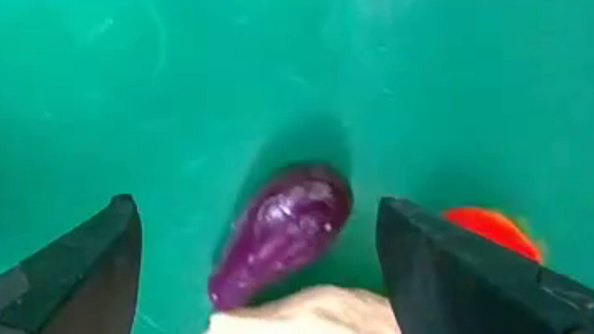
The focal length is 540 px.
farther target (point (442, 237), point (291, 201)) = Point (291, 201).
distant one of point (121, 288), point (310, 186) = Point (310, 186).
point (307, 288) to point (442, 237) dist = 10 cm.
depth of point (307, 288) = 18 cm.
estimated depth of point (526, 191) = 17 cm.
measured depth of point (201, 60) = 16 cm.
